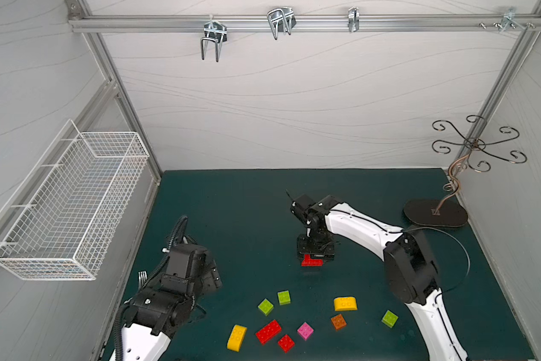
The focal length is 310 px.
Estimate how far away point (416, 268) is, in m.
0.603
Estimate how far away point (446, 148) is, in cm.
84.6
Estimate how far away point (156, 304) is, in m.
0.504
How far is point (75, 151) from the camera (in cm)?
76.0
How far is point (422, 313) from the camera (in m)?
0.610
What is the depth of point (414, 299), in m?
0.589
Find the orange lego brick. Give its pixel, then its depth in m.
(338, 321), 0.853 m
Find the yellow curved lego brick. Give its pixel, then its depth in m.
(341, 303), 0.887 m
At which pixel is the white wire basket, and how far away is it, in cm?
(62, 218), 69.9 cm
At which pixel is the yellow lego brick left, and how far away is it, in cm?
(238, 332), 83.2 cm
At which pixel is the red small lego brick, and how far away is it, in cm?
(286, 343), 81.3 cm
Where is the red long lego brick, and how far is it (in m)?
(266, 334), 0.826 m
